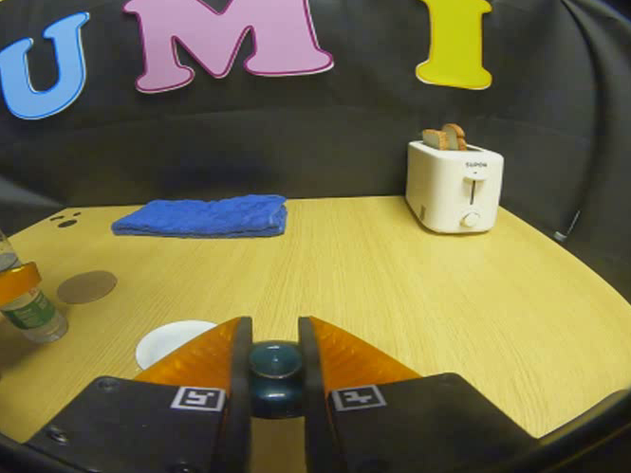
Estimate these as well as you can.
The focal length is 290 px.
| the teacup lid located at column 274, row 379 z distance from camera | 9.9 cm |
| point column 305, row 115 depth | 47.2 cm |
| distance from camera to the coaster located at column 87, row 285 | 30.1 cm |
